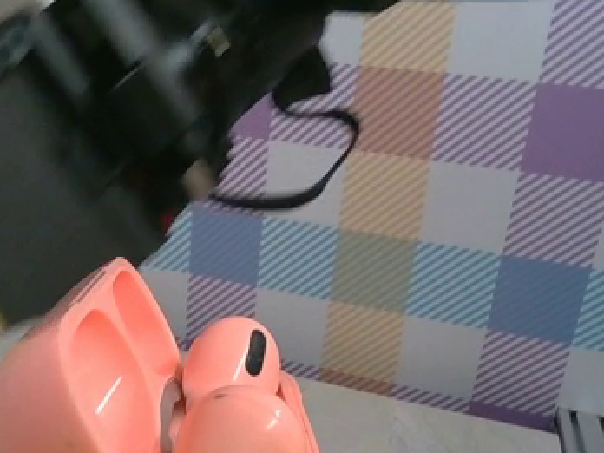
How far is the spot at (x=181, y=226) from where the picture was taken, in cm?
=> 81.5 centimetres
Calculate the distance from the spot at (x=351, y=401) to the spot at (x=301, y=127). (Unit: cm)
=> 30.0 centimetres
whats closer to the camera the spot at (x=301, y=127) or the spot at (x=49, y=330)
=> the spot at (x=49, y=330)
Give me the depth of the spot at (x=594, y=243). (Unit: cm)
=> 71.0 centimetres
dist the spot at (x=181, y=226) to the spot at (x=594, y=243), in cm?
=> 45.0 centimetres
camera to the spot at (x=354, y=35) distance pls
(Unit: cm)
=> 71.4 centimetres
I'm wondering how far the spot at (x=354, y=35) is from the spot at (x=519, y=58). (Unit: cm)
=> 16.1 centimetres
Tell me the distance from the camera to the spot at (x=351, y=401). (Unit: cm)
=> 72.0 centimetres
